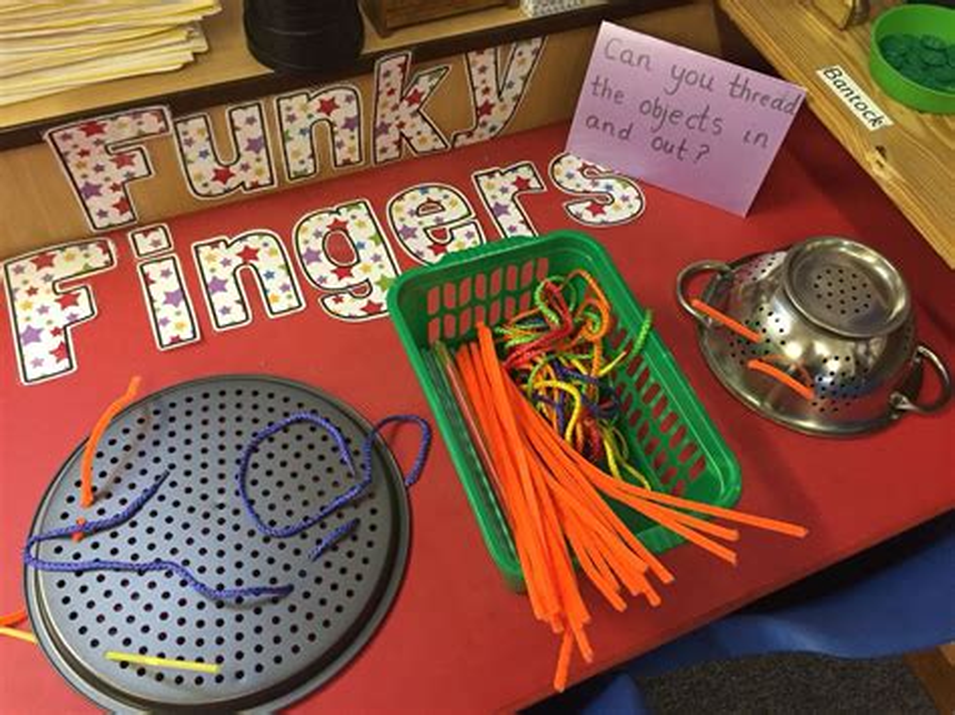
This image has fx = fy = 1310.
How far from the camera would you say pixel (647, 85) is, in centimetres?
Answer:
about 117.4 cm
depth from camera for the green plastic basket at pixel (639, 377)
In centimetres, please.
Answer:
about 108.5 cm
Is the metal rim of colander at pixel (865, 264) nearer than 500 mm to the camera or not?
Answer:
no
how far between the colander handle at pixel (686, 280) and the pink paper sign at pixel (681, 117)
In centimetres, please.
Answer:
about 14.9 cm
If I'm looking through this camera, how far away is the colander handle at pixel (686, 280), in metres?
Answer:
about 1.163 m
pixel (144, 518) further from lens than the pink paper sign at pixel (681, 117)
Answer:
no
